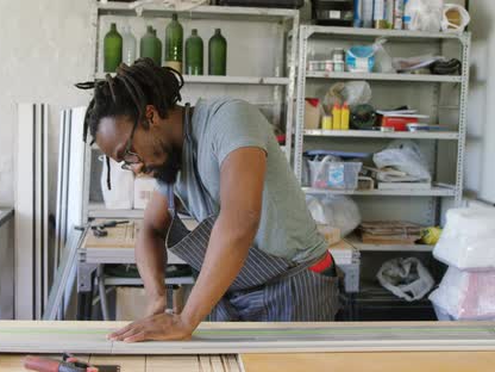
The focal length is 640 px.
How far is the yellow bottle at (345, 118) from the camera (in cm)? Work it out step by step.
Edge pixels: (345, 103), (344, 130)
True span ≈ 14.7 cm
Span in the image = sqrt((345 - 344)^2 + (130 - 103)^2) = 27 px
Depth = focal length * true span / span in the image = 640 * 14.7 / 27 = 348.4 cm
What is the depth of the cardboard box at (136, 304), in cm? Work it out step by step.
Edge pixels: (115, 303), (182, 304)
True span ≈ 32.4 cm
Span in the image = sqrt((182 - 115)^2 + (304 - 303)^2) = 67 px
Depth = focal length * true span / span in the image = 640 * 32.4 / 67 = 309.5 cm
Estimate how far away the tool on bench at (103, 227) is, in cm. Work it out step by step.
Edge pixels: (85, 229), (129, 221)
True span ≈ 22.3 cm
Span in the image = sqrt((129 - 85)^2 + (229 - 221)^2) = 45 px
Depth = focal length * true span / span in the image = 640 * 22.3 / 45 = 317.2 cm
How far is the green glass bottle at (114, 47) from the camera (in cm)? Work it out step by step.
Edge pixels: (113, 22), (113, 72)
True span ≈ 26.8 cm
Span in the image = 72 - 22 = 50 px
Depth = focal length * true span / span in the image = 640 * 26.8 / 50 = 343.0 cm
